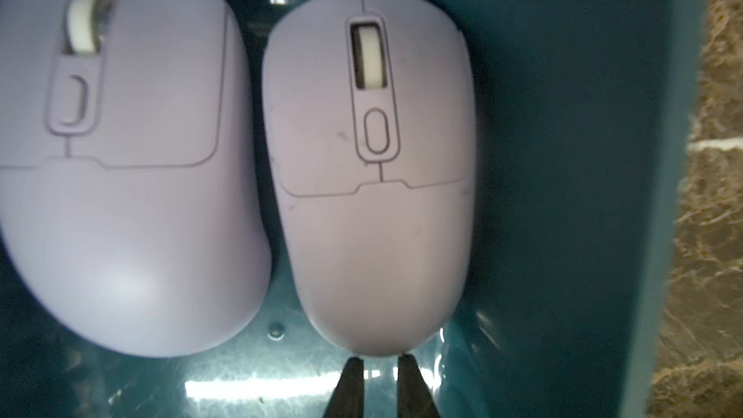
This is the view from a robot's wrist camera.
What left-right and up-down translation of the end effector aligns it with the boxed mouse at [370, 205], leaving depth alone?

Just 0.1 inches left and 2.3 inches up.

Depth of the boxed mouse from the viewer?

Somewhere near 2.8 inches.

